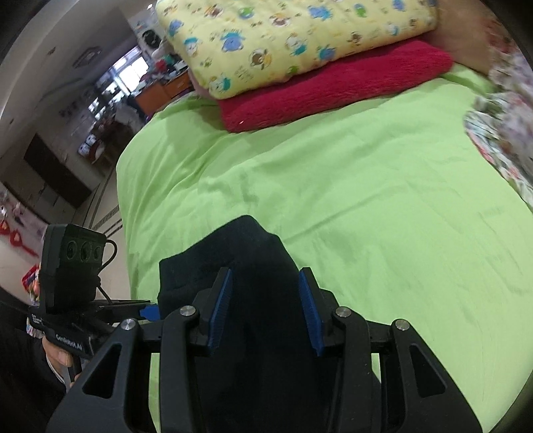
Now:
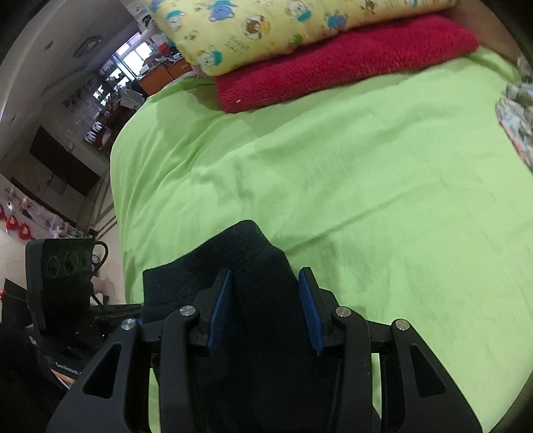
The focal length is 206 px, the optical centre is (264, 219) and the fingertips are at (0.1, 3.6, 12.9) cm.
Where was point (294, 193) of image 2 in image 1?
[290, 197]
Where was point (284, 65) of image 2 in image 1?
[281, 92]
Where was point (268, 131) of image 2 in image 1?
[267, 149]
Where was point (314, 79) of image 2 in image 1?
[305, 105]
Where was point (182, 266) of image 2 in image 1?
[193, 254]
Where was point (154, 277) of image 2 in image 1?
[169, 264]
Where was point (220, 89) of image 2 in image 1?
[225, 111]
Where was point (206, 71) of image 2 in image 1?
[215, 95]
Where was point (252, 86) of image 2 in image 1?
[254, 109]
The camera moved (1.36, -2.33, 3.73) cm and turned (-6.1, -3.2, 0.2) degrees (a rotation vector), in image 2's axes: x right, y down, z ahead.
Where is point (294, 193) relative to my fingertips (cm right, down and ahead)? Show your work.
Same point in image 1: (290, 197)
Lens distortion: small
With the camera's turn undone = (290, 197) rotated by (6.1, 3.2, -0.2) degrees = (302, 174)
Shift in y = 174 - 193 = -19 px
Pixels from centre = 174 - 219 = -45 px
Depth = (focal length × move down - pixels from centre × move ahead) / shift = (206 × (-2.33) - (-45) × 3.73) / (-19) = (-479.98 - (-167.85)) / (-19) = -312.13 / (-19) = 16.4 cm
Right of the camera = (x - centre x) × depth / focal length = (294 - 264) × 16.4 / 206 = 2.4 cm
Down from the camera = (y - centre y) × depth / focal length = (193 - 219) × 16.4 / 206 = -2.1 cm
From the fingertips = (right, down, depth) - fingertips = (2.4, -2.1, 16.4) - (0.1, 3.6, 12.9) = (2.3, -5.7, 3.5) cm
Would closing now pinch that exact spot? no
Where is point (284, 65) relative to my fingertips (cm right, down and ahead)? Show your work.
Same point in image 1: (281, 92)
Lens distortion: too large to triangulate
Depth ≈ 20.1 cm
Right of the camera ≈ 2.5 cm
Down from the camera ≈ -19.1 cm
From the fingertips = (right, down, depth) - fingertips = (2.5, -19.1, 20.1) - (0.1, 3.6, 12.9) = (2.4, -22.7, 7.2) cm
Would closing now pinch that exact spot? no
